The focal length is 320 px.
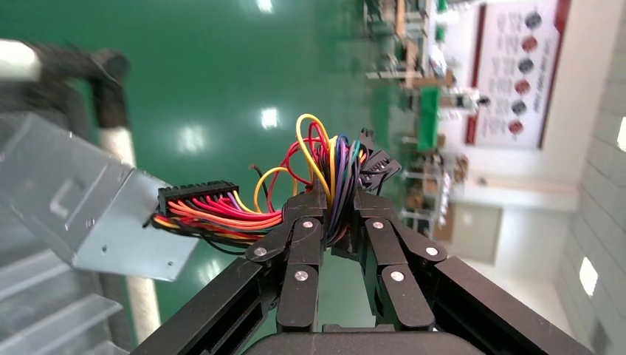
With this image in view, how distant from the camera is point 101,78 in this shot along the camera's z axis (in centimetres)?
30.7

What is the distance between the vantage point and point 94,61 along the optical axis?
0.300 m

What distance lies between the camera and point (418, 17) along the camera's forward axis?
3915 millimetres

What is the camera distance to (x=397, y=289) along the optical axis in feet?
0.273

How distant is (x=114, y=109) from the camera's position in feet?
1.059

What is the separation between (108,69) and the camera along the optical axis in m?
0.309

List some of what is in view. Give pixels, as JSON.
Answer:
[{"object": "box", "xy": [81, 203]}]

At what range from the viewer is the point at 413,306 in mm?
78
